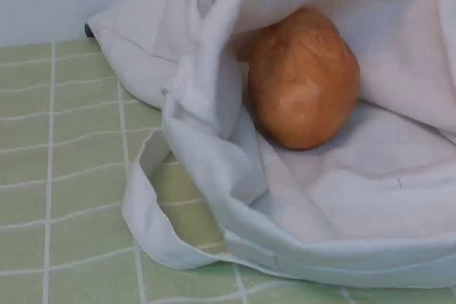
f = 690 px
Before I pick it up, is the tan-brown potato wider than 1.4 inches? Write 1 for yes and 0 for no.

1

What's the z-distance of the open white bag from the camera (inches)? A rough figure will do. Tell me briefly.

About 14 inches.

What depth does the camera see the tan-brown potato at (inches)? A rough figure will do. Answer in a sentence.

I'd say 15 inches.

